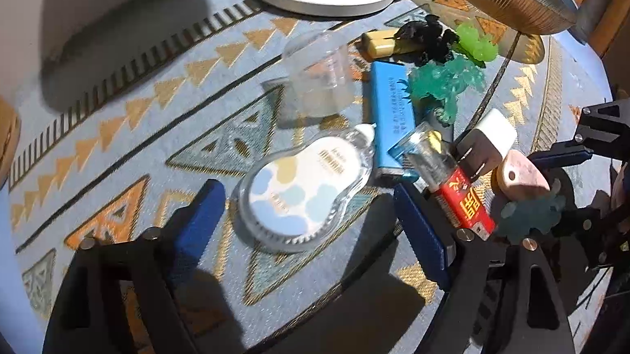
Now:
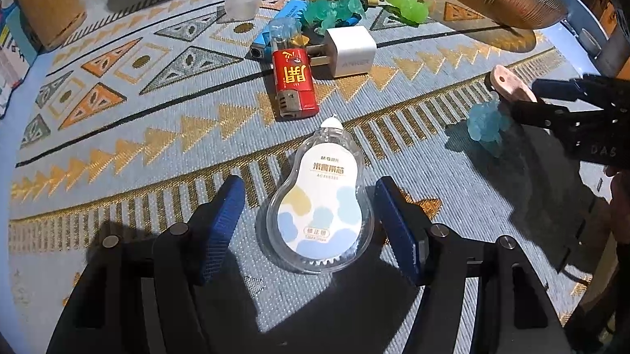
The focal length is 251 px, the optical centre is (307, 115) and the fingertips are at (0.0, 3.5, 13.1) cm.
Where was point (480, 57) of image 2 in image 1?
[531, 84]
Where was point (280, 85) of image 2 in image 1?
[465, 224]
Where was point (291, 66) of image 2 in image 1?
[465, 198]
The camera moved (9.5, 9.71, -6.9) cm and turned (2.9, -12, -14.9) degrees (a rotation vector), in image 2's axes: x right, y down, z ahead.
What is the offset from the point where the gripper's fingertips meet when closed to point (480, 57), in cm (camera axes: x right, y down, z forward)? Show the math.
Match in image 1: (531, 84)
Lens distortion: too large to triangulate
Estimated depth ≈ 19.4 cm
Right of the camera ≈ 16.7 cm
Down from the camera ≈ -5.6 cm
From the fingertips = (right, down, depth) - fingertips = (16.7, -5.6, 19.4) - (0.0, 3.5, 13.1) = (16.7, -9.1, 6.3) cm
Is that point where the fingertips would close? no
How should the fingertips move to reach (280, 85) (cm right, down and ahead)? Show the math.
Match in image 1: (465, 224)
Lens distortion: too large to triangulate
Estimated depth ≈ 14.6 cm
Right of the camera = (x - centre x) × depth / focal length = (280 - 307) × 14.6 / 251 = -1.6 cm
Down from the camera = (y - centre y) × depth / focal length = (85 - 115) × 14.6 / 251 = -1.7 cm
From the fingertips = (right, down, depth) - fingertips = (-1.6, -1.7, 14.6) - (0.0, 3.5, 13.1) = (-1.6, -5.2, 1.5) cm
Is that point where the fingertips would close? no
